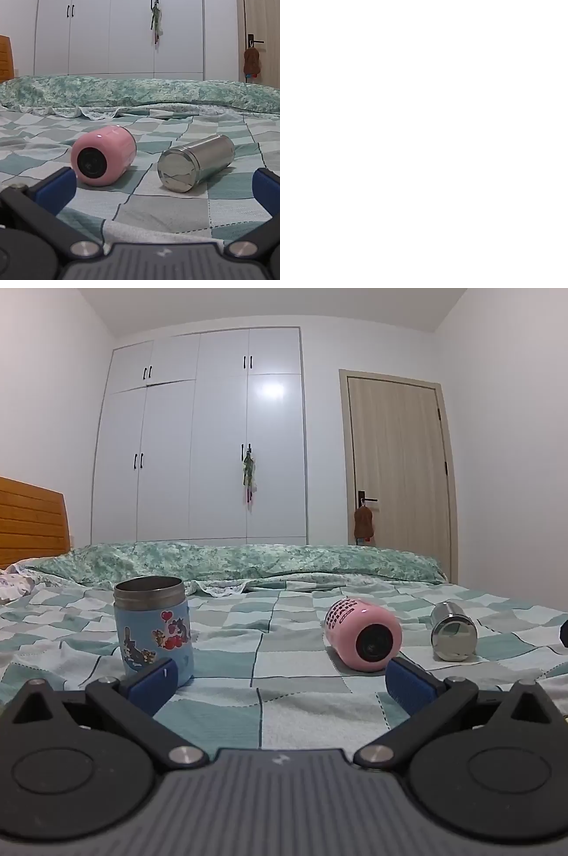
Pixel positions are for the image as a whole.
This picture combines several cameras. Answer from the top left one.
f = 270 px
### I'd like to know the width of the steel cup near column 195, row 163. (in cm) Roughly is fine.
6

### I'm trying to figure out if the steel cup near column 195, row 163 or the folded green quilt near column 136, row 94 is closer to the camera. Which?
steel cup

